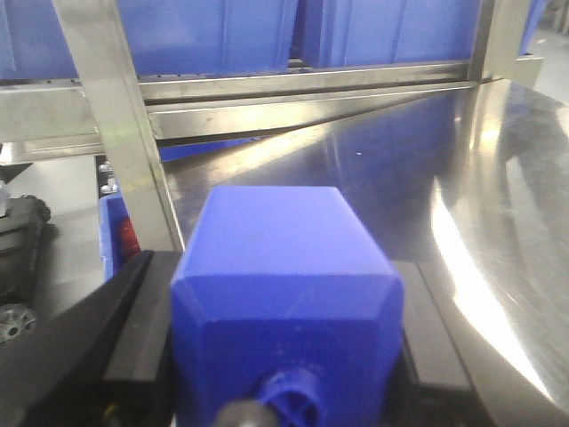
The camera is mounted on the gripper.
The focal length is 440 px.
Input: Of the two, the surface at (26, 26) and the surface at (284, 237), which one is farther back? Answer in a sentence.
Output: From the camera's viewpoint, the farther of the surface at (26, 26) and the surface at (284, 237) is the surface at (26, 26).
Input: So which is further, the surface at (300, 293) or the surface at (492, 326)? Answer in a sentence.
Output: Measured from the camera, the farther of the surface at (300, 293) and the surface at (492, 326) is the surface at (492, 326).
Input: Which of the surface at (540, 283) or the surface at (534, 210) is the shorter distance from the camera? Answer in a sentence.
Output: Comparing how far the surface at (540, 283) and the surface at (534, 210) are from the camera, the nearer is the surface at (540, 283).
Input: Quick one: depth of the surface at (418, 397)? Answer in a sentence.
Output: The surface at (418, 397) has a depth from the camera of 73 millimeters.
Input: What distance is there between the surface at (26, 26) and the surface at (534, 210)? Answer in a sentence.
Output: distance from the surface at (26, 26) to the surface at (534, 210) is roughly 626 millimeters
